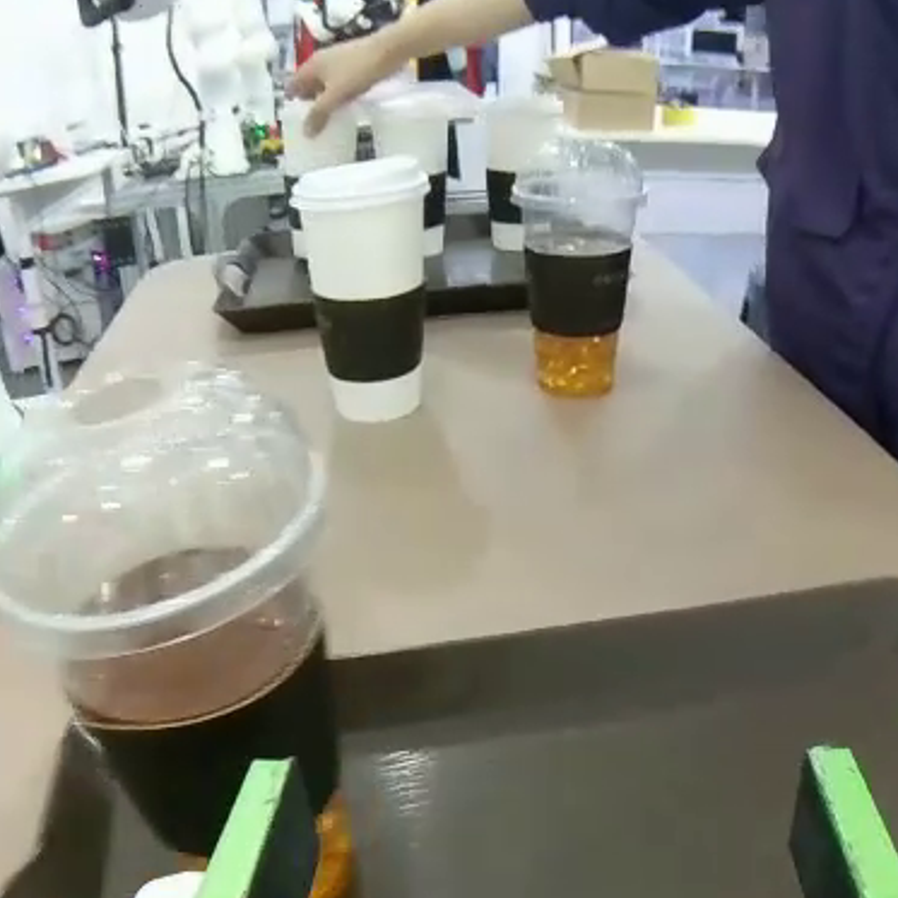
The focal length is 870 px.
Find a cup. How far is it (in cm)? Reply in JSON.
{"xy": [362, 210], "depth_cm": 49.3}
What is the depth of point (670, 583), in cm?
43.7
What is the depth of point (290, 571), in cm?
19.0
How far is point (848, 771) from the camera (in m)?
0.124
